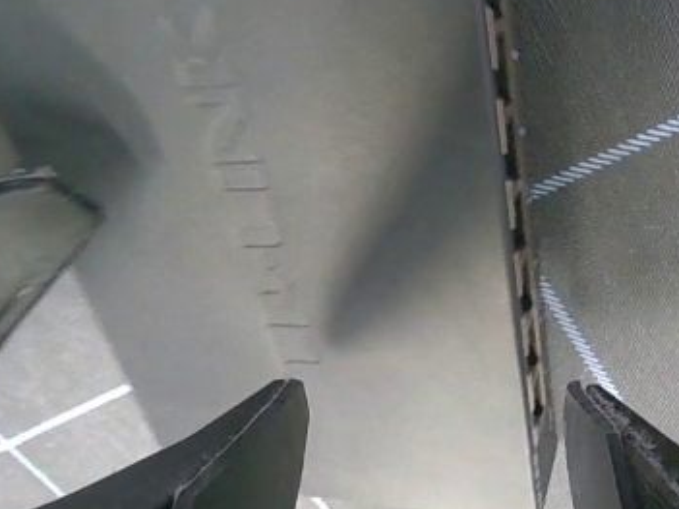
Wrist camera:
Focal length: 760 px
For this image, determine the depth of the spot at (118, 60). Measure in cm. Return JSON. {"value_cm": 14.3}
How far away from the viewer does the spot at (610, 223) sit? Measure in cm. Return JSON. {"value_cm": 14.7}
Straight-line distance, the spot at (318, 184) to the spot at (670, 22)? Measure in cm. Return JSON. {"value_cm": 6.7}
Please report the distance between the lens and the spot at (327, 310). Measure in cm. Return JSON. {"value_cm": 15.4}
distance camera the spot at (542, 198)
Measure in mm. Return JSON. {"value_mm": 150}
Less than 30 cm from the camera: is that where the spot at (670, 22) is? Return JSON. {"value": true}
